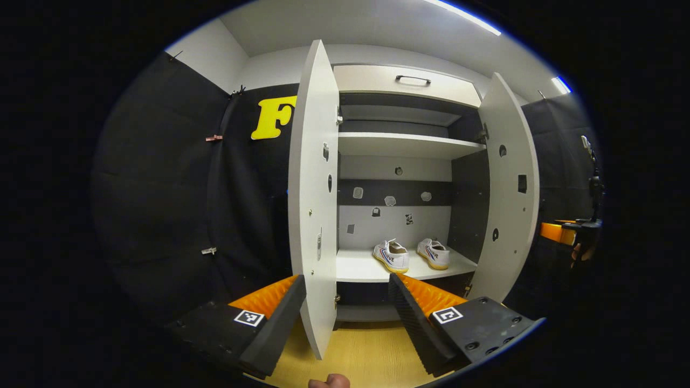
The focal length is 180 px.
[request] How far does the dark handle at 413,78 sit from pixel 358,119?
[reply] ~33.1 cm
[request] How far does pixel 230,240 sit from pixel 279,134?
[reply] ~73.7 cm
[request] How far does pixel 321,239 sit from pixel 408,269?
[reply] ~35.6 cm
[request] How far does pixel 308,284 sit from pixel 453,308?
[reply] ~18.2 cm
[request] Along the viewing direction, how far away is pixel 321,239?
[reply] ~28.0 cm
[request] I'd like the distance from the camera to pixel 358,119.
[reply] ~68.0 cm
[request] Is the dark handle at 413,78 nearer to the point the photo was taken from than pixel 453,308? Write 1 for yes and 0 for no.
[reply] 0
